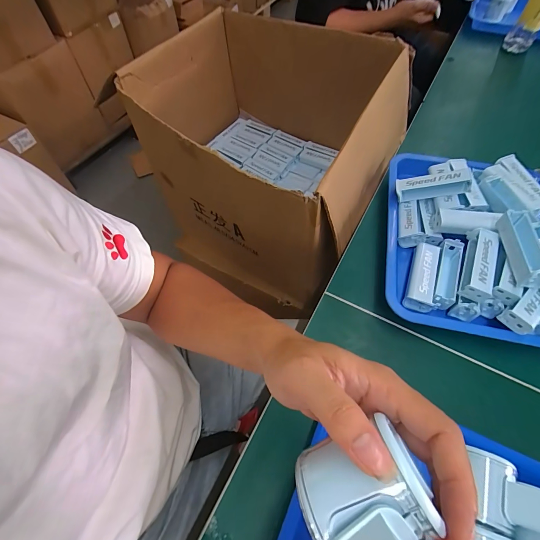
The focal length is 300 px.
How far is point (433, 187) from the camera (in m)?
0.445
